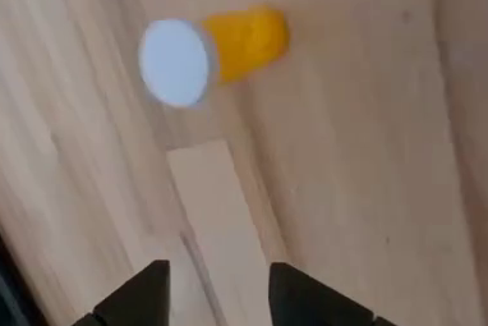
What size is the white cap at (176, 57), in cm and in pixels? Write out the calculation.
Real size: about 2.6 cm
Endpoints: (176, 19), (176, 106)
Size in pixels = 106 - 19 = 87 px
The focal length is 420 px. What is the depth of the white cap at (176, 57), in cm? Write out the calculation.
Depth = focal length * real size / size in pixels = 420 * 2.6 / 87 = 12.6 cm
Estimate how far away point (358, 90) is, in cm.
16.0
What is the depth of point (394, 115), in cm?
15.7
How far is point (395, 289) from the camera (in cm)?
18.8
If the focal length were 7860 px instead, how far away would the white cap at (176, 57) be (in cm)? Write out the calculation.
Depth = focal length * real size / size in pixels = 7860 * 2.6 / 87 = 234.9 cm
